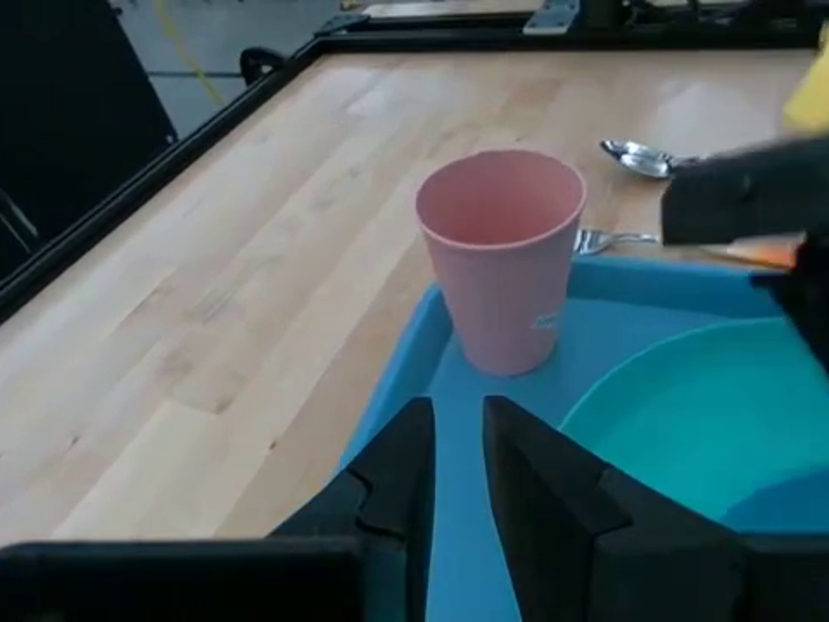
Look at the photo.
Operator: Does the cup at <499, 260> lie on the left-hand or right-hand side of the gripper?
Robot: I'd say right.
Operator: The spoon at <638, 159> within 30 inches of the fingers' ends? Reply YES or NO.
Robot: YES.
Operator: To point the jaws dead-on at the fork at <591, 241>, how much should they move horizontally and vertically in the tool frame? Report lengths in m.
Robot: Shift 0.121 meters to the right and 0.027 meters down.
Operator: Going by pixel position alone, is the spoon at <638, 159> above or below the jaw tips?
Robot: The spoon at <638, 159> appears above the jaw tips in the camera image.
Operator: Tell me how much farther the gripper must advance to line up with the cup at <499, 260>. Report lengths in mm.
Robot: 142 millimeters.
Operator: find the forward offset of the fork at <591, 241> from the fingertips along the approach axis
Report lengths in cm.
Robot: Looks like 28.4 centimeters.
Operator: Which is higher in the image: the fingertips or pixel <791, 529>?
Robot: The fingertips are higher in the image.
